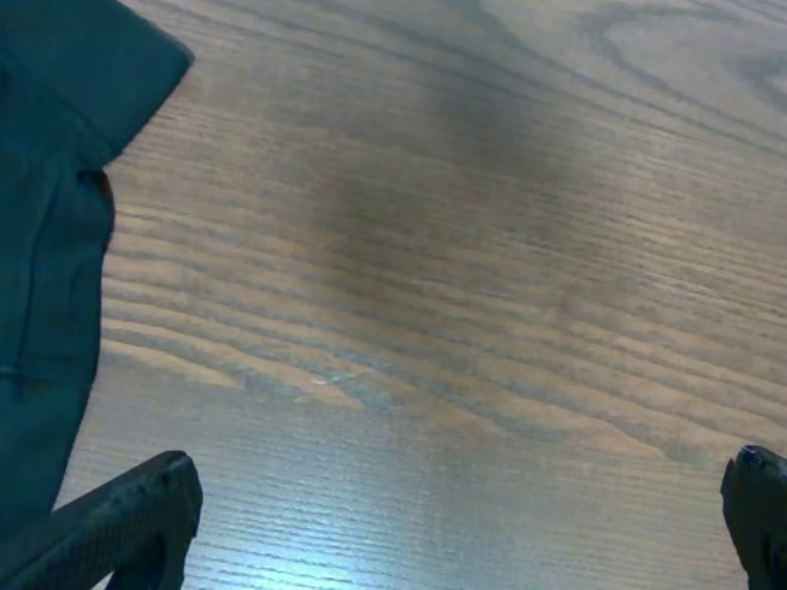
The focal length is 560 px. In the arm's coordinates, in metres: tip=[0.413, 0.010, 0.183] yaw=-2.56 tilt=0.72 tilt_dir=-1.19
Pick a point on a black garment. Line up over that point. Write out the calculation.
Black garment: pixel (43, 73)
Spot straight below the gripper: (395, 441)
Gap right in the picture ≈ -0.191 m
Gap up in the picture ≈ 0.186 m
Picture right, in the arm's axes = (cos(yaw), sin(yaw)) = (cos(-2.56), sin(-2.56)) = (-0.836, -0.549)
Picture up, in the arm's axes = (-sin(yaw), cos(yaw)) = (0.549, -0.836)
Move = gap right * picture right + gap up * picture up = -0.191 * (-0.836, -0.549) + 0.186 * (0.549, -0.836) = (0.262, -0.051) m
New position = tip + move = (0.413, 0.010) + (0.262, -0.051) = (0.675, -0.041) m
Distance to move = sqrt(0.262^2 + (-0.051)^2) = 0.267 m
Lined up already (within 0.02 m)? 0.267 >= 0.02, so no
